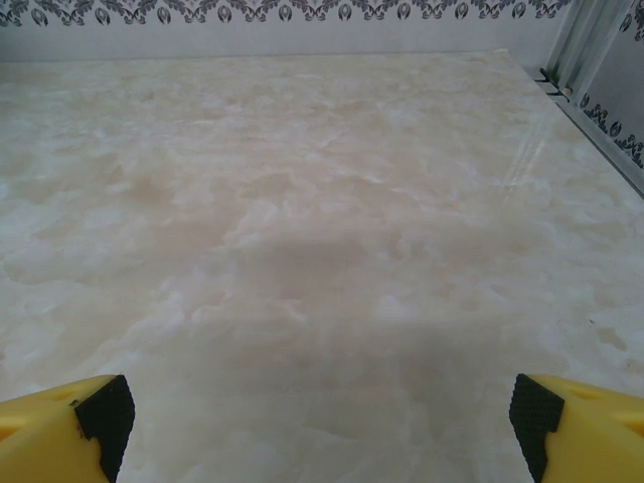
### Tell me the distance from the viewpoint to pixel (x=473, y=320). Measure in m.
Maybe 0.202 meters.

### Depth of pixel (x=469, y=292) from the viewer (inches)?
8.4 inches from the camera.

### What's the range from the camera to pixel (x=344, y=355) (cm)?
Depth: 18.9 centimeters.

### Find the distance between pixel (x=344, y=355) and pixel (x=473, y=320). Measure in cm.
My estimate is 6.9 centimeters.

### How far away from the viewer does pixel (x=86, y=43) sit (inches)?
Maybe 15.8 inches.

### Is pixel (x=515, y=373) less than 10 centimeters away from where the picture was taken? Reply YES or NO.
NO

